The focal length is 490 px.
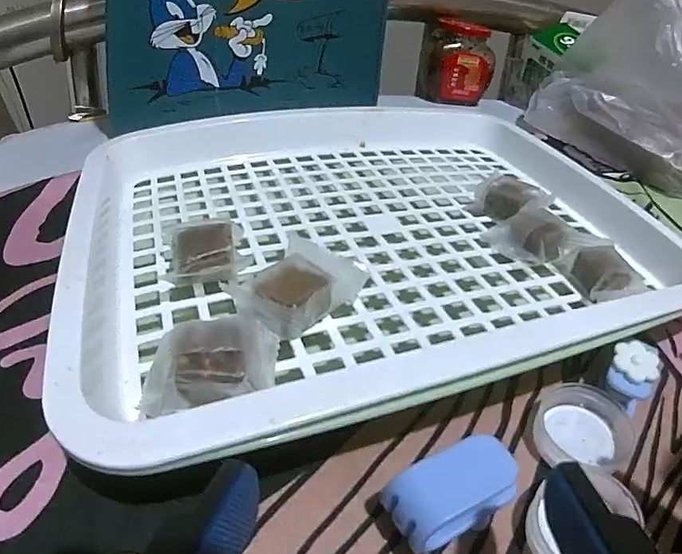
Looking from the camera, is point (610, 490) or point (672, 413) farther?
point (672, 413)

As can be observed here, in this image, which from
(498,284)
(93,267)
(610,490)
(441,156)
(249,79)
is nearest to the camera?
(610,490)

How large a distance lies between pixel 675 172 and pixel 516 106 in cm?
25.9

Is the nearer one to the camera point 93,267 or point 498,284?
point 93,267

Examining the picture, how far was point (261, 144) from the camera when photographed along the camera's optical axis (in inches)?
12.93

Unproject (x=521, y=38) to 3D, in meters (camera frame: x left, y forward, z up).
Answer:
(-0.234, 0.583, 0.336)

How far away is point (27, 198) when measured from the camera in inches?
11.48

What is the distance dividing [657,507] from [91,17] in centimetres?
57.6

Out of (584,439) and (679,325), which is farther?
(679,325)

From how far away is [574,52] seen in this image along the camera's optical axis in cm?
45.1

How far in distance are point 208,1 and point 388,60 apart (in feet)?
4.425

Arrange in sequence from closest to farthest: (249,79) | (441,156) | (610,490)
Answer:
(610,490)
(441,156)
(249,79)

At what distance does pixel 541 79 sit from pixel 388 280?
443 mm

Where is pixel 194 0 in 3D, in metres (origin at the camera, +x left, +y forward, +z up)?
(0.134, 0.367, 0.245)

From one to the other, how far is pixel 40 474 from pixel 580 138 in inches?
19.49

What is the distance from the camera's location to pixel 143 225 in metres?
0.252

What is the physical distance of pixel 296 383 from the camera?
0.442 ft

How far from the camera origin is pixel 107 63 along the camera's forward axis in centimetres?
36.1

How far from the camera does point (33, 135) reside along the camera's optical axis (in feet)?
1.396

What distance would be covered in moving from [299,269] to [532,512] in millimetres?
124

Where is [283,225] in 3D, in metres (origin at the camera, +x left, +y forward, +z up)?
(0.031, 0.256, 0.027)

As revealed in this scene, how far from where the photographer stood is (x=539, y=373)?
0.193 metres

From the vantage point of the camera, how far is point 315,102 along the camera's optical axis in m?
0.450
